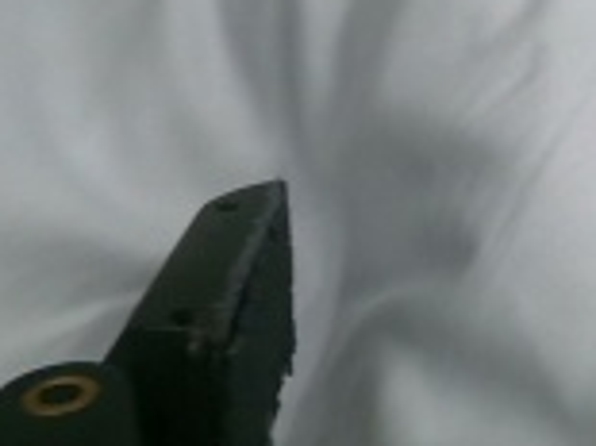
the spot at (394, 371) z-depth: 9.3 centimetres
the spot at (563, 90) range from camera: 8.8 centimetres
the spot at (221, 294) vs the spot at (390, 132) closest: The spot at (221, 294)
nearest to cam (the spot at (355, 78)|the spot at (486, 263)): The spot at (486, 263)
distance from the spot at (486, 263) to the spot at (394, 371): 1.7 centimetres
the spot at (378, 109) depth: 10.3 centimetres
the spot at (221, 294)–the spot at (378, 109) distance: 3.7 centimetres
